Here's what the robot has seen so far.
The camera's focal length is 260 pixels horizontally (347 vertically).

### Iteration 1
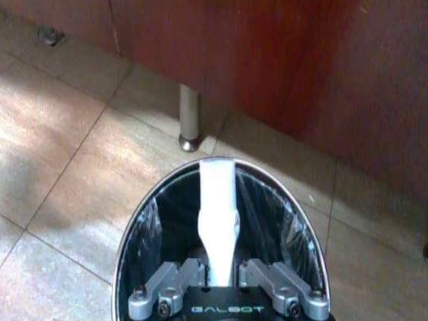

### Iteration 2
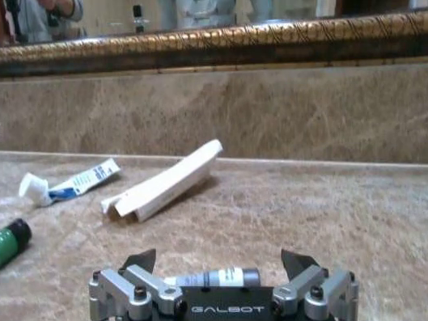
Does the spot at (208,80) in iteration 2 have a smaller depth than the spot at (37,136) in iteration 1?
yes
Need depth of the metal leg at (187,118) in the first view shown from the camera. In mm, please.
592 millimeters
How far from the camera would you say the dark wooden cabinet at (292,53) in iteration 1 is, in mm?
376 millimeters
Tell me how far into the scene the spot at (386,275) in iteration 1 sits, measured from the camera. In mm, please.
561 millimeters
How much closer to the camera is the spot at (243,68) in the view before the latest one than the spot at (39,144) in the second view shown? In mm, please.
164 millimeters
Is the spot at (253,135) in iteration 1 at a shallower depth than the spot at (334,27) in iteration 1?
no
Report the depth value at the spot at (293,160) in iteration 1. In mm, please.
664 millimeters
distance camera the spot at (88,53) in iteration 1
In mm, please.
757 millimeters
